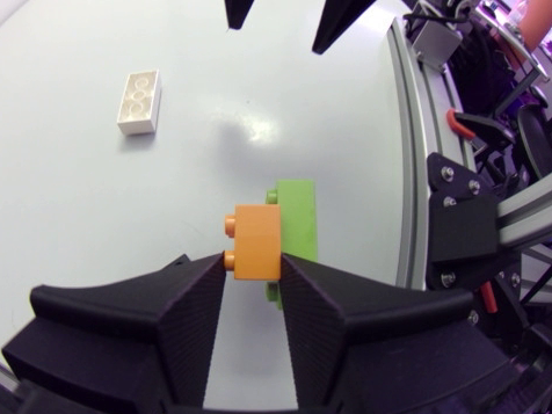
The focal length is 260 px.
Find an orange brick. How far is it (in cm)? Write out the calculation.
Pixel: (253, 224)
Edges: (252, 205), (252, 278)
Span in pixels = 278 - 205 = 73 px
Physical span ~ 3.4 cm
Distance from the camera = focal length * physical span / span in pixels = 260 * 3.4 / 73 = 12.1 cm
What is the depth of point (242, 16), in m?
0.157
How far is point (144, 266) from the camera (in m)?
0.180
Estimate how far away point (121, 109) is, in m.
0.207
